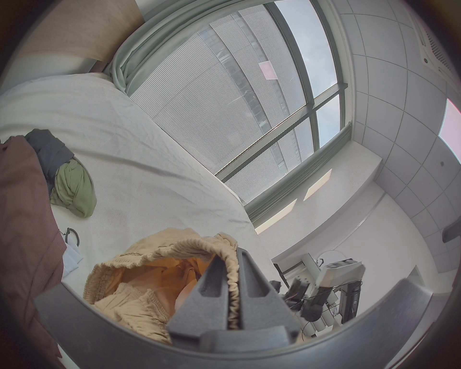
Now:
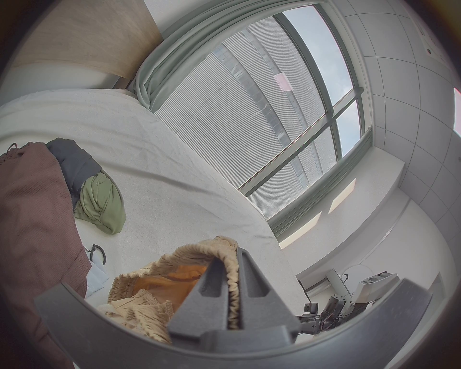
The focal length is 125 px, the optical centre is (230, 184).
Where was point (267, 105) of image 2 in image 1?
[250, 92]
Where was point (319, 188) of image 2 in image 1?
[295, 176]
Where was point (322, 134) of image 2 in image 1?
[301, 124]
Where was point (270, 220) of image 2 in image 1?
[246, 205]
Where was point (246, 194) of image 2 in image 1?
[223, 179]
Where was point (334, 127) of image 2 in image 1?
[313, 118]
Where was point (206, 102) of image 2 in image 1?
[184, 85]
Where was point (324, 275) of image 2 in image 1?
[299, 259]
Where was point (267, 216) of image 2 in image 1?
[244, 202]
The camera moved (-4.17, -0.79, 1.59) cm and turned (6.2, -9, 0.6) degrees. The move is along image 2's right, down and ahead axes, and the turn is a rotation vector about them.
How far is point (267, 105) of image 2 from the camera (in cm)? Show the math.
In image 1: (250, 92)
Lens distortion: too large to triangulate
Depth by eye ≈ 113.8 cm
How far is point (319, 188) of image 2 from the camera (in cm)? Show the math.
In image 1: (295, 176)
Lens distortion: too large to triangulate
Depth by eye ≈ 169.3 cm
